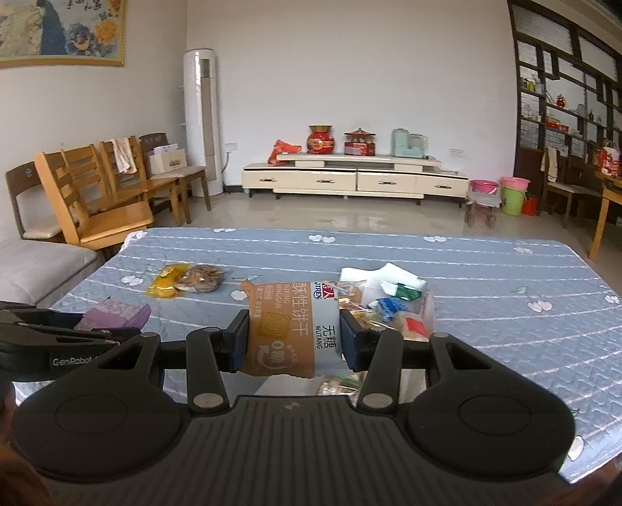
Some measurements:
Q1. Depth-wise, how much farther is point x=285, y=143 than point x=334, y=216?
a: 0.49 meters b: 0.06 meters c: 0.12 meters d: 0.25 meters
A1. a: 0.49 meters

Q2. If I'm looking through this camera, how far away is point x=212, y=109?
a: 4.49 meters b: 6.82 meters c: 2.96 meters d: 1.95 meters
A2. c: 2.96 meters

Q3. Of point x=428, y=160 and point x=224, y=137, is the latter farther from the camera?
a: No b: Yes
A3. b: Yes

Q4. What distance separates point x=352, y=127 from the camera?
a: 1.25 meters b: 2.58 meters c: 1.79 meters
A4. b: 2.58 meters

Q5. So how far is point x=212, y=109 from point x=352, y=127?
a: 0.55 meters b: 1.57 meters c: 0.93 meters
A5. b: 1.57 meters

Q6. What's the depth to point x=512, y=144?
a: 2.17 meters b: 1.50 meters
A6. a: 2.17 meters

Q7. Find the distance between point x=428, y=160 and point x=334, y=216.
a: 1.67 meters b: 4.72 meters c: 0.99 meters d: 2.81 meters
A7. c: 0.99 meters

